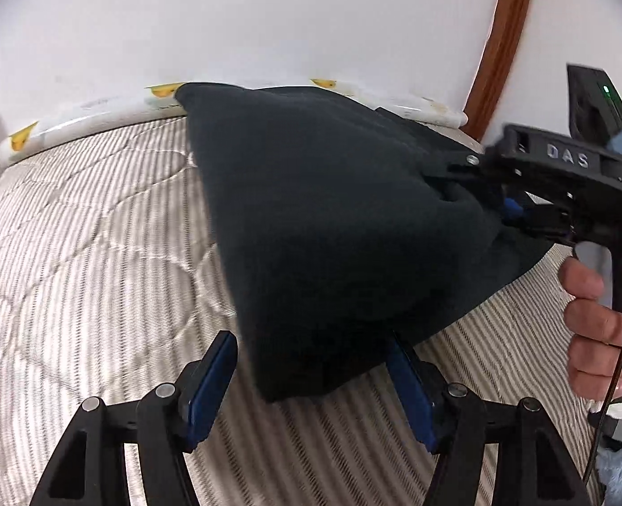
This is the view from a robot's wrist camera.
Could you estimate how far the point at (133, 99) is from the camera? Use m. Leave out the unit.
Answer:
0.27
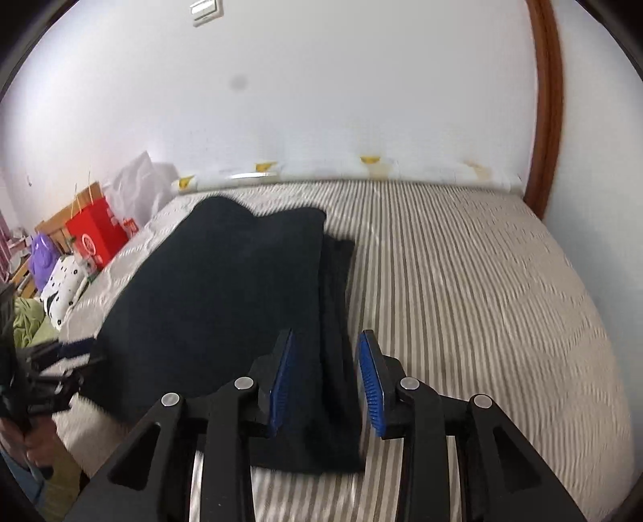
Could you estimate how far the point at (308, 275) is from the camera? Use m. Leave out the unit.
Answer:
0.22
